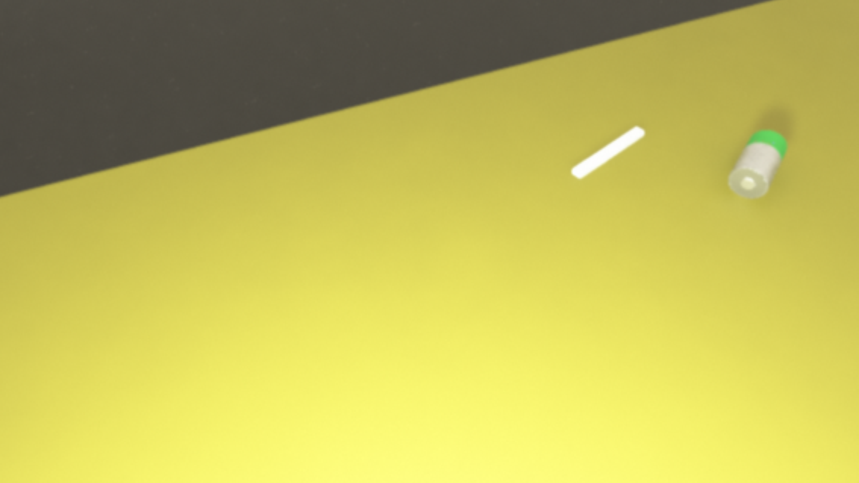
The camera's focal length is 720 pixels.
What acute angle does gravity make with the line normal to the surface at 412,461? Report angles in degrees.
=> 0
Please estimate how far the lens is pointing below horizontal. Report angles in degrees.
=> 49
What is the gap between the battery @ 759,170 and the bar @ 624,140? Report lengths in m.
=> 0.089
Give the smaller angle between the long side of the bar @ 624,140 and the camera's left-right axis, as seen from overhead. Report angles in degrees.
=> 41
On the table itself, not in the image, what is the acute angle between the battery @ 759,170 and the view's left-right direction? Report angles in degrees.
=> 57
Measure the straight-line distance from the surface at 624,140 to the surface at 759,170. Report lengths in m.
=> 0.124
